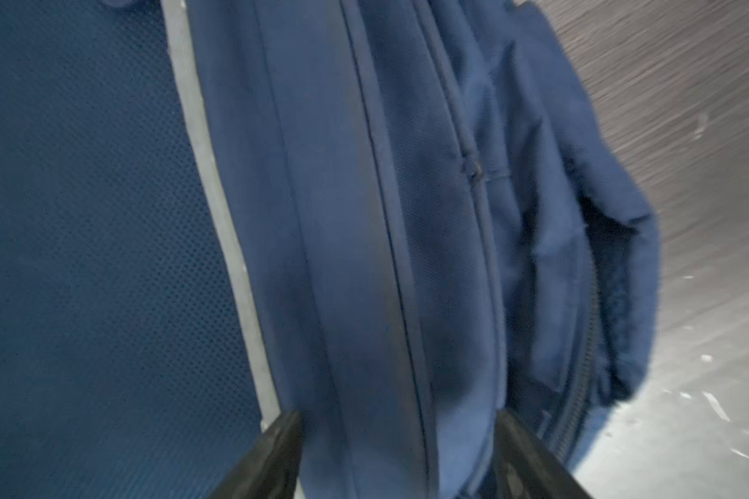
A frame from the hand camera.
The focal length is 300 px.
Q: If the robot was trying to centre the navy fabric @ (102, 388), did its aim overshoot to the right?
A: Yes
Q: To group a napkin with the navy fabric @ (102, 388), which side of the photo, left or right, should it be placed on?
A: Left
